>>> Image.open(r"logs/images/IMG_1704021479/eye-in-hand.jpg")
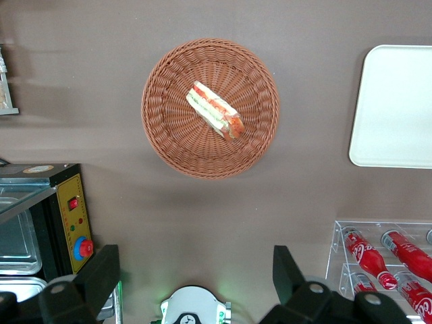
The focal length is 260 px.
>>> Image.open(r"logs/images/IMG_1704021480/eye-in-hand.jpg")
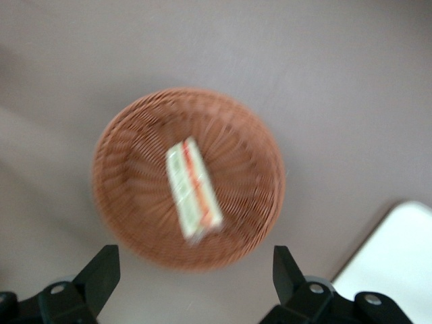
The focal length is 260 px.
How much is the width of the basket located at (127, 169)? 289 mm.
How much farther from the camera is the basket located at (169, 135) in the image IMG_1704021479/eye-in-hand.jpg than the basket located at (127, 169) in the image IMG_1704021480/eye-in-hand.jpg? 173 mm.
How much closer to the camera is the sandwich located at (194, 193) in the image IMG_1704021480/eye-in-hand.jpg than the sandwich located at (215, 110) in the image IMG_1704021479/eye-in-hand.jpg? 151 mm.
